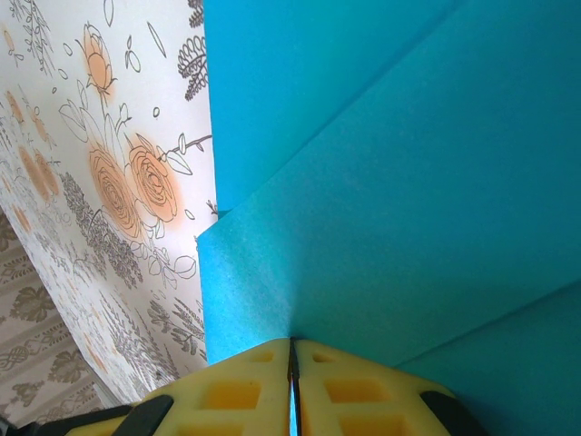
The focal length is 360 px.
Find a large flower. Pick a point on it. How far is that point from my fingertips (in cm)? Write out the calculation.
Where the fingertips would meet: at (297, 352), depth: about 9.3 cm
Large flower: at (115, 195), depth: about 14.4 cm
Forward = object depth - fingertip depth = 14.4 - 9.3 = 5.1 cm
Right of the fingertips: about -7.4 cm
Down from the fingertips: about -4.5 cm
Total distance = sqrt(forward^2 + right^2 + down^2) = sqrt(5.1^2 + (-7.4)^2 + (-4.5)^2) = 10.1 cm
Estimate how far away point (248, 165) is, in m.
0.076
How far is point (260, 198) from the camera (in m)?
0.077
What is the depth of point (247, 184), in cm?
7.9
